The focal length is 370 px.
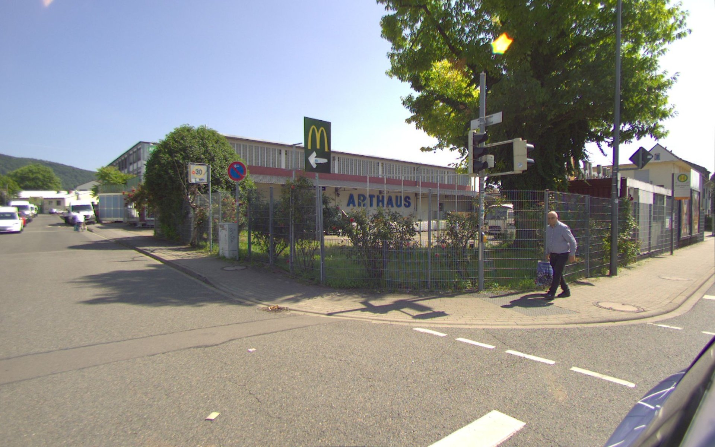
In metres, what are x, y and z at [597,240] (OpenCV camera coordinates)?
(6.63, 0.57, 10.03)

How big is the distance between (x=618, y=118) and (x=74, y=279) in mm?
15055

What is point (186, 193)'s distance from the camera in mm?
16252

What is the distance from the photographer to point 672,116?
12.9 meters

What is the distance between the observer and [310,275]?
29.1 ft

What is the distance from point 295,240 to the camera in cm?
936

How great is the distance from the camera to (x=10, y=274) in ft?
30.1

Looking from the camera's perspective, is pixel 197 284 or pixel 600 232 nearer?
pixel 197 284

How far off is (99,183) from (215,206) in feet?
128

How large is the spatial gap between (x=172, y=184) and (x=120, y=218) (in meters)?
31.0

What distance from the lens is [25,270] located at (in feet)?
32.1

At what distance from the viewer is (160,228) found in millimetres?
18076

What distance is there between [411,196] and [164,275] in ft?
132

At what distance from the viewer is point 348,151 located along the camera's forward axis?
3974 cm

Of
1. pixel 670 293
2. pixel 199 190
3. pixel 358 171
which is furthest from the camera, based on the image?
pixel 358 171

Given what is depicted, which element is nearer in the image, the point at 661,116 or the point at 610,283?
the point at 610,283

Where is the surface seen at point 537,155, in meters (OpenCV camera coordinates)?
(6.62, -2.21, 13.23)

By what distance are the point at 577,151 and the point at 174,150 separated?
656 inches

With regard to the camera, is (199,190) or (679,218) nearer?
(199,190)

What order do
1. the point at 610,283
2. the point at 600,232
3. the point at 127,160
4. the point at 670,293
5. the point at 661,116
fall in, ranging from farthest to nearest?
the point at 127,160, the point at 661,116, the point at 600,232, the point at 610,283, the point at 670,293

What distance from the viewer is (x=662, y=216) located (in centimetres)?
1541

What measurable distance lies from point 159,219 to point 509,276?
17.6 metres

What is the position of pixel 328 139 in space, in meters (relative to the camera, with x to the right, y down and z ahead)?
(-0.56, -1.79, 8.60)
